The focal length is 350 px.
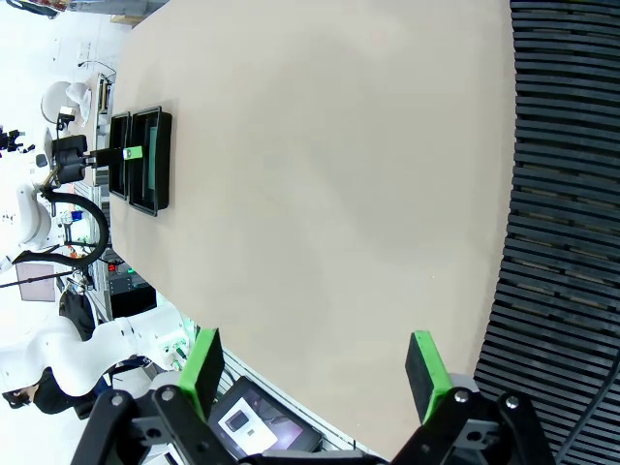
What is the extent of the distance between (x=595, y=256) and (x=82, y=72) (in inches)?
145.06

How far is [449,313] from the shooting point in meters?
0.265

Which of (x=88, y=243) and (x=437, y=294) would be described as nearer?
(x=437, y=294)

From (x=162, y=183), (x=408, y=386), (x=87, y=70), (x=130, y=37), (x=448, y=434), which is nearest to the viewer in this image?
(x=448, y=434)

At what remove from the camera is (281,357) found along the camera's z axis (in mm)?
420

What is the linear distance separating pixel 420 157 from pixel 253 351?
1.112 feet

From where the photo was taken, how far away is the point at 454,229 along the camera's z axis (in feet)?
0.831

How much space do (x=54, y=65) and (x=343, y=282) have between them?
11.489ft

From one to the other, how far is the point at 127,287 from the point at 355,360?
6.283 feet

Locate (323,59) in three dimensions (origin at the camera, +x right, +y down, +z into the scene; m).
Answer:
(0.013, -0.182, 0.313)

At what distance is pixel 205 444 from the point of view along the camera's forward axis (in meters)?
0.072

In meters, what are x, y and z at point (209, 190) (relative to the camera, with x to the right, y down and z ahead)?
(-0.143, -0.073, 0.477)

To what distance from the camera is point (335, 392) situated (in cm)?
36.4

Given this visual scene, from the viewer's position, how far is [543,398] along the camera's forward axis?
18.9 centimetres

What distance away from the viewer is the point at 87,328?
164.0cm

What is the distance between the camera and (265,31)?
36.1cm

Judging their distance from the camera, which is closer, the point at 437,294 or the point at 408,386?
the point at 437,294

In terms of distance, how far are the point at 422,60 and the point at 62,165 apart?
0.609 m

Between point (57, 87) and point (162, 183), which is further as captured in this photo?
point (57, 87)

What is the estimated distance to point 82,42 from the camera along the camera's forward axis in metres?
2.385

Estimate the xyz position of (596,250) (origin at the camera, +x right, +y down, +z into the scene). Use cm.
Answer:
(17.9, 0.5, 16.3)

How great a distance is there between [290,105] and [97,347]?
0.760 m

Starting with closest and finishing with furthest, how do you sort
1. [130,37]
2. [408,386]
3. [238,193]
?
[408,386]
[238,193]
[130,37]
